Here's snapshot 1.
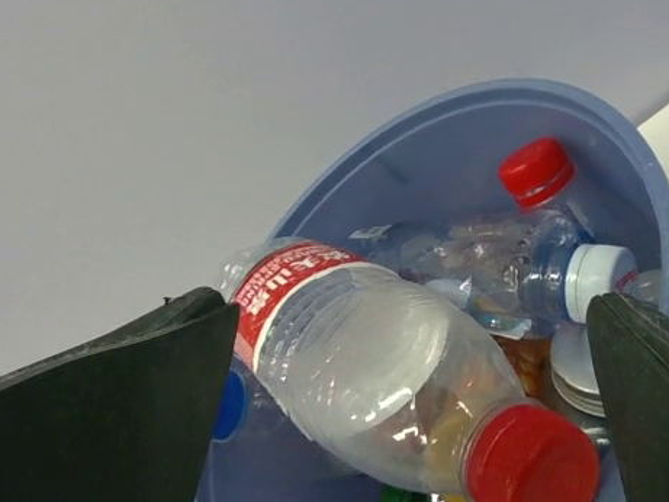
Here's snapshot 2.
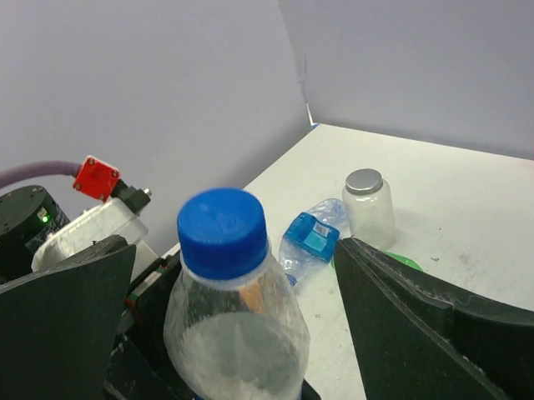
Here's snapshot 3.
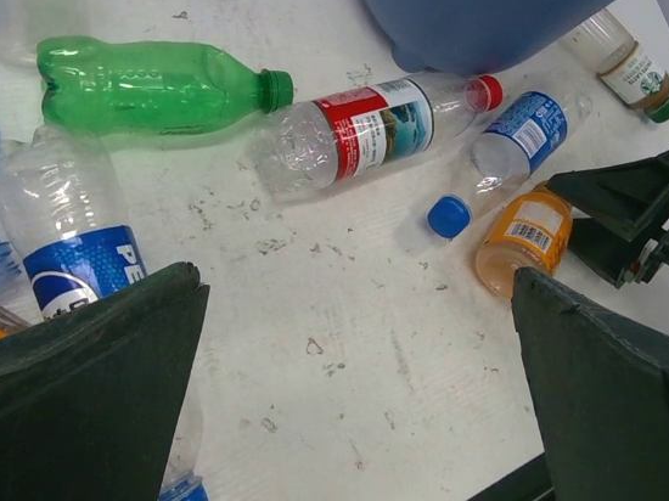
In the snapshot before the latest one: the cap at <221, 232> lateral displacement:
left 3 millimetres
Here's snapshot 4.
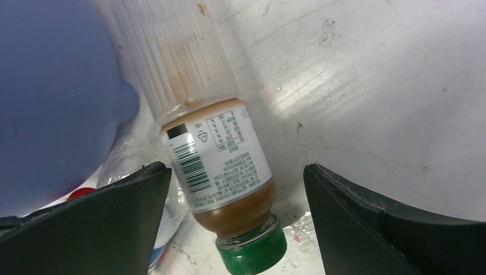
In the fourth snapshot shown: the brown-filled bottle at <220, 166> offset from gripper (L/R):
left 7 millimetres
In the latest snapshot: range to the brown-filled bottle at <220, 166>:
123 millimetres
